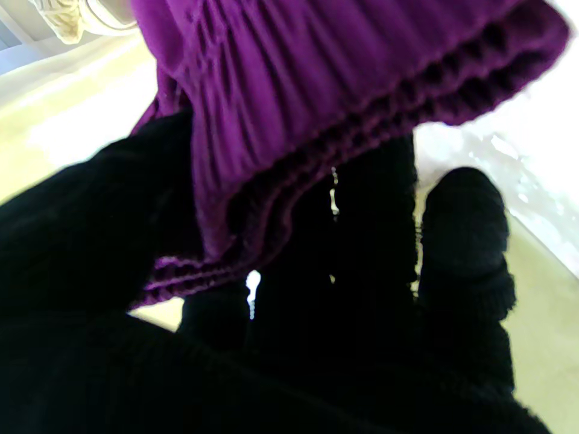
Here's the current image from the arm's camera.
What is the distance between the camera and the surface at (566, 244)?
approx. 8.2 inches
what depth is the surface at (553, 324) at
approx. 9.7 inches
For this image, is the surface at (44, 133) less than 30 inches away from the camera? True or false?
true
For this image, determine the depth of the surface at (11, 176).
approx. 22.0 inches
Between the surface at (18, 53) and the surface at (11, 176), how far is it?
approx. 9.0 inches
